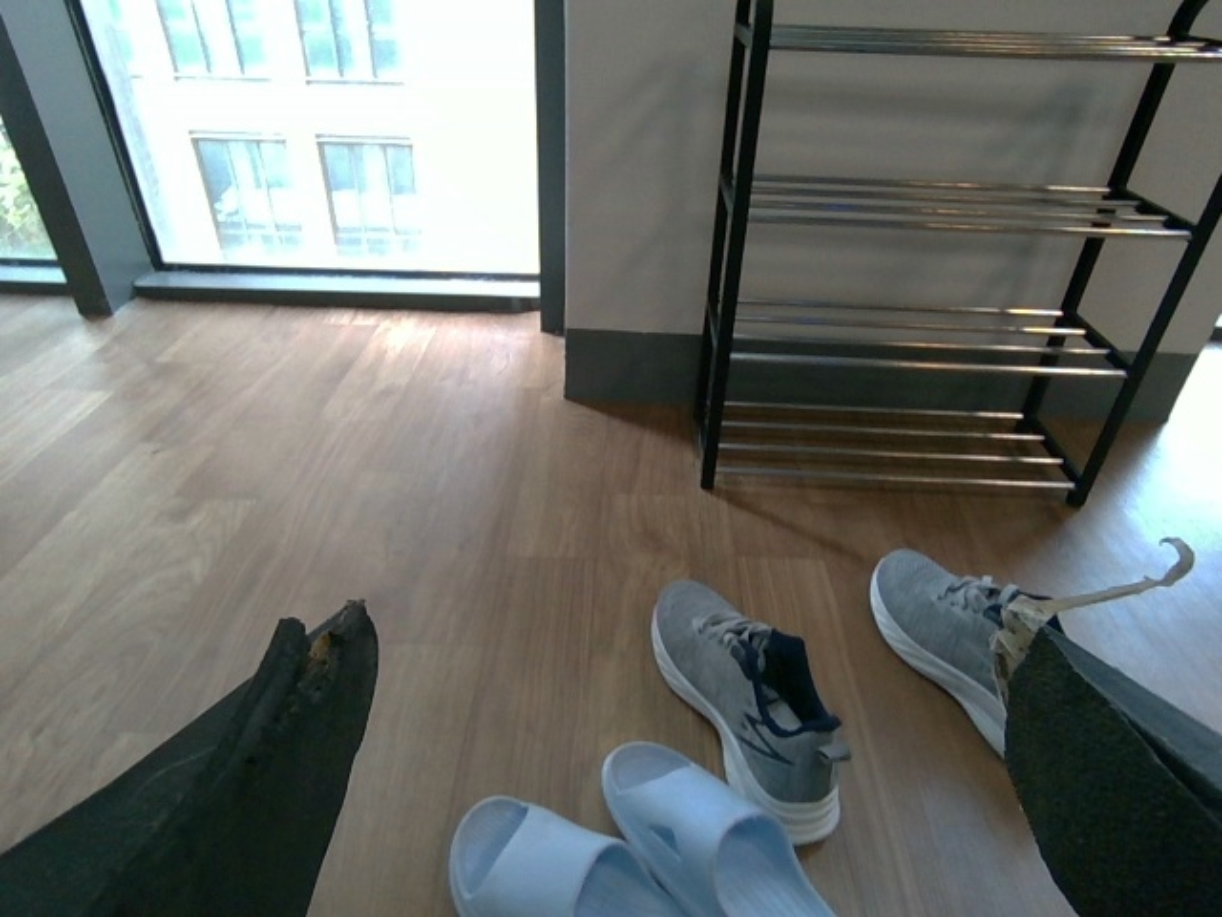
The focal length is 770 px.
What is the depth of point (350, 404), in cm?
116.4
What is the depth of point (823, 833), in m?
0.593
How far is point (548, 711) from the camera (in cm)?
69.5
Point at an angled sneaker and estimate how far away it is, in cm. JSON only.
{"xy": [739, 669], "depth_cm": 62.2}
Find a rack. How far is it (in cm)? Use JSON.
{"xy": [774, 449], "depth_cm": 102.8}
